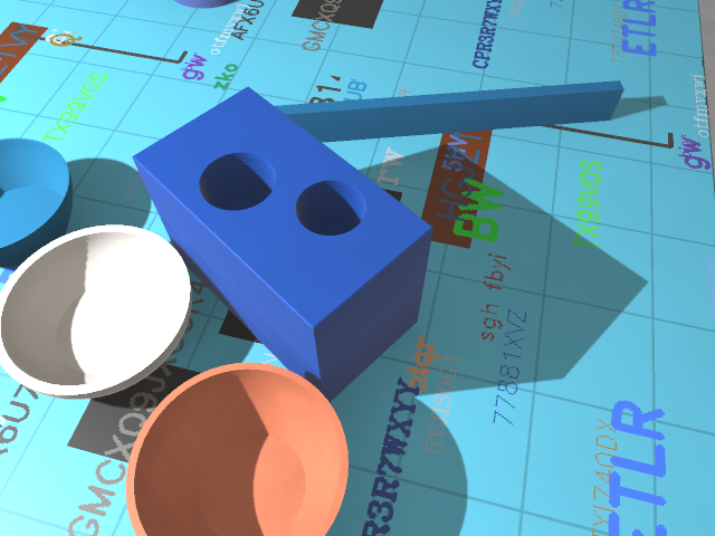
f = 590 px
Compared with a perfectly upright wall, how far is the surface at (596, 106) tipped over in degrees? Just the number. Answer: 0
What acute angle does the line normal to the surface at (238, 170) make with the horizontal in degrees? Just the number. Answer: 0
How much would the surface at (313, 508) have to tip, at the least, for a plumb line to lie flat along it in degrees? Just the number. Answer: 33
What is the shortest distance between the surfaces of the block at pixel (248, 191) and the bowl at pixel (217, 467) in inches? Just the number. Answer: 0.2
